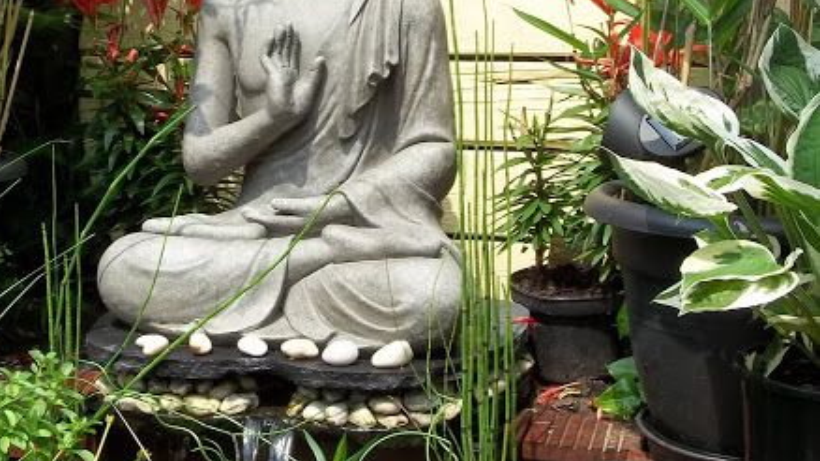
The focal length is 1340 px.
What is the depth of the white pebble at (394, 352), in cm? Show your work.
Endpoints: (371, 363), (412, 348)
Real size ≈ 7.6 cm
Size in pixels = √((412 - 371)² + (363 - 348)²) = 44 px
Distance from the camera = focal length × real size / size in pixels = 1340 × 7.6 / 44 = 231.5 cm
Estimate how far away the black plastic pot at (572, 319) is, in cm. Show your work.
Endpoints: (568, 266), (568, 384)
Real size ≈ 23.4 cm
Size in pixels = 384 - 266 = 118 px
Distance from the camera = focal length × real size / size in pixels = 1340 × 23.4 / 118 = 265.7 cm
